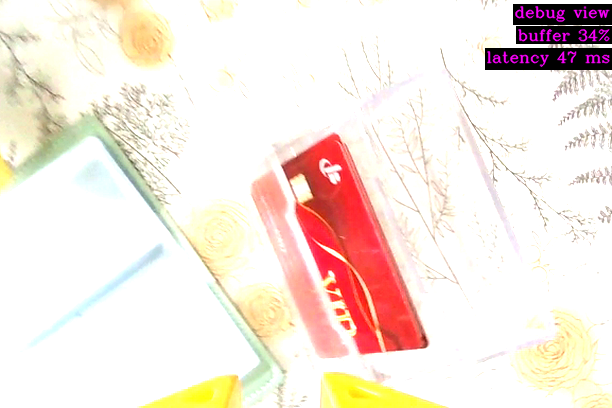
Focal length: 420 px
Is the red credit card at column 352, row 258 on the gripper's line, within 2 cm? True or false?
False
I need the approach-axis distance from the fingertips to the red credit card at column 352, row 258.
7.7 cm
